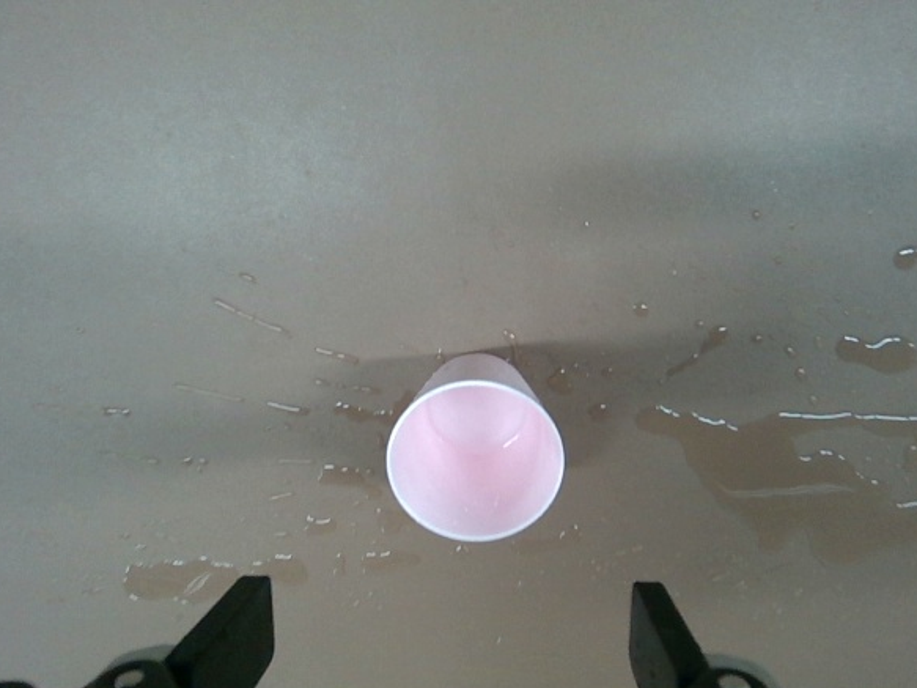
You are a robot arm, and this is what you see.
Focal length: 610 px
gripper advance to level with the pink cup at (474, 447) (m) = 0.185
